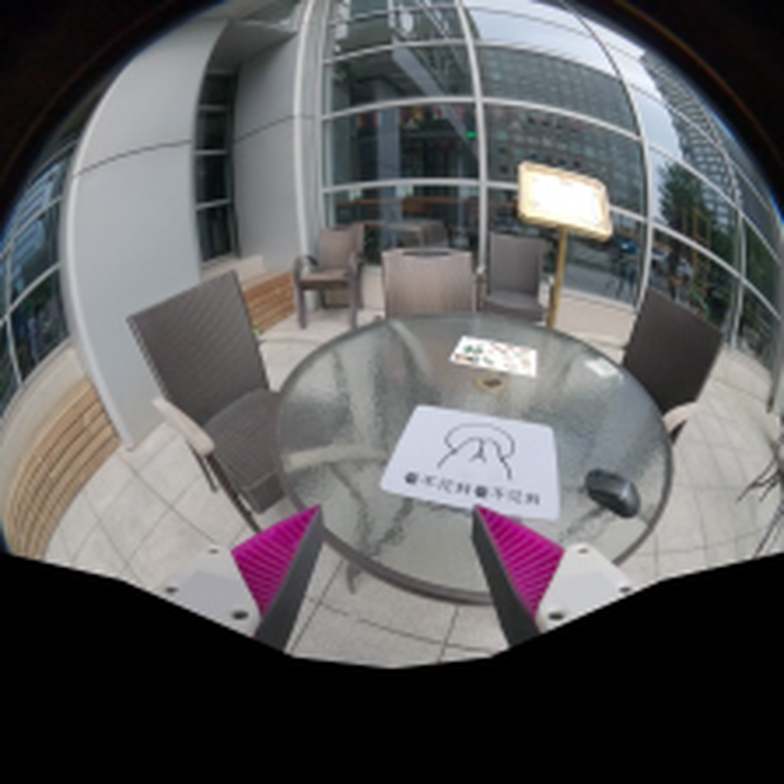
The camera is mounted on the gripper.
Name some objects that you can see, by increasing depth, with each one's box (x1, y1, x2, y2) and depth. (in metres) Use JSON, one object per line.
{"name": "black computer mouse", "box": [584, 469, 640, 518], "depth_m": 0.345}
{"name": "white paper slip", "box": [382, 406, 560, 522], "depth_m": 0.474}
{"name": "white paper slip", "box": [584, 357, 620, 378], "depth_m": 0.717}
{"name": "white paper slip", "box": [452, 336, 536, 378], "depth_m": 0.783}
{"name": "lighted sign stand", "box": [518, 161, 612, 329], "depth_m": 0.992}
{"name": "brown wicker chair", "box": [130, 273, 284, 528], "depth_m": 1.048}
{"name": "brown wicker chair", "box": [382, 248, 476, 318], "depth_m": 1.591}
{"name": "brown wicker chair", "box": [483, 231, 550, 322], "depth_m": 2.442}
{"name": "wooden bench", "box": [242, 273, 294, 332], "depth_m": 3.047}
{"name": "brown wicker chair", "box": [294, 224, 364, 329], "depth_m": 3.057}

